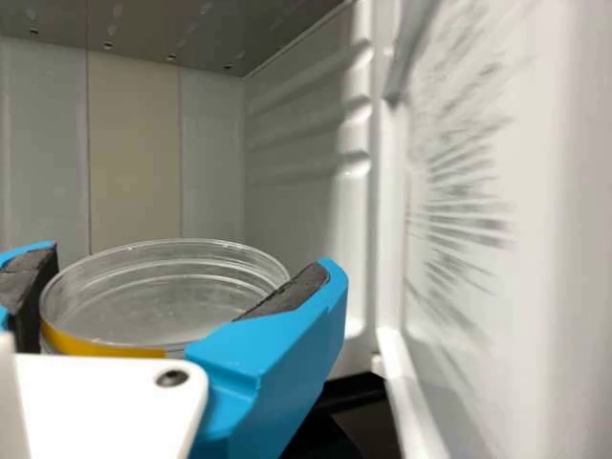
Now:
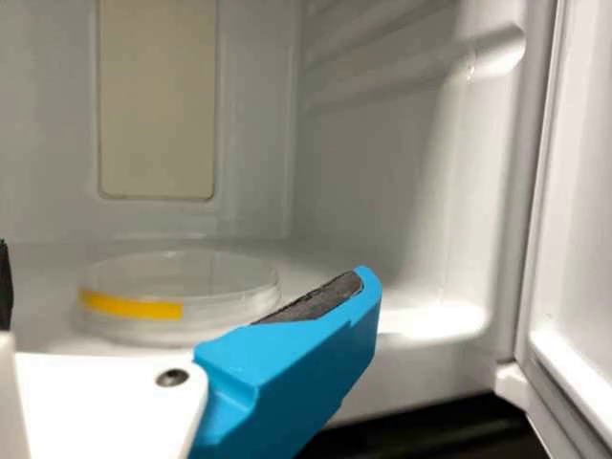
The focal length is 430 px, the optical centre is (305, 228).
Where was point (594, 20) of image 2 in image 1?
[395, 153]
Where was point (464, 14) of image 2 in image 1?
[341, 140]
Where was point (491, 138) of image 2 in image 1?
[358, 213]
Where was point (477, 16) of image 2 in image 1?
[347, 142]
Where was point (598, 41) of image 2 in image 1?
[397, 164]
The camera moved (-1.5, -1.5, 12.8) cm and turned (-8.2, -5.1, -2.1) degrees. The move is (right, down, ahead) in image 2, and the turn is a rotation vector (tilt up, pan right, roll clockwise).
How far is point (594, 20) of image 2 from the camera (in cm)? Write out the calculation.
Match in image 1: (395, 153)
Lens distortion: small
Without the rotation = (395, 153) rotated by (8.2, 5.1, 2.1) degrees = (444, 89)
Shift in x = 444 - 594 = -150 px
Pixels from centre = 444 - 305 = 139 px
Depth = (focal length * move right - pixels from centre * move ahead) / shift = (430 * (-1.5) - 139 * 12.8) / (-150) = (-645 - 1779.2) / (-150) = -2424.2 / (-150) = 16.2 cm
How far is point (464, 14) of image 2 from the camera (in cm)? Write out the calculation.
Match in image 1: (341, 140)
Lens distortion: small
Without the rotation = (341, 140) rotated by (8.2, 5.1, 2.1) degrees = (387, 74)
Shift in x = 387 - 464 = -77 px
Pixels from centre = 387 - 305 = 82 px
Depth = (focal length * move right - pixels from centre * move ahead) / shift = (430 * (-1.5) - 82 * 12.8) / (-77) = (-645 - 1049.6) / (-77) = -1694.6 / (-77) = 22.0 cm
